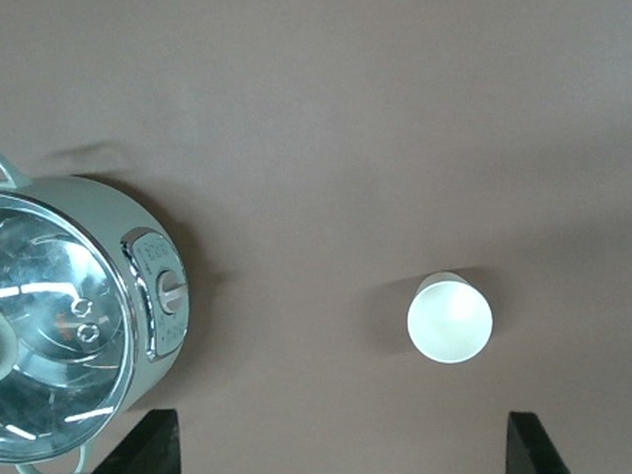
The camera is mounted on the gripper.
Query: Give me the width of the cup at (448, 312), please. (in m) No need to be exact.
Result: 0.08 m
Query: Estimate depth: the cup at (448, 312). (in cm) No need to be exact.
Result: 50 cm
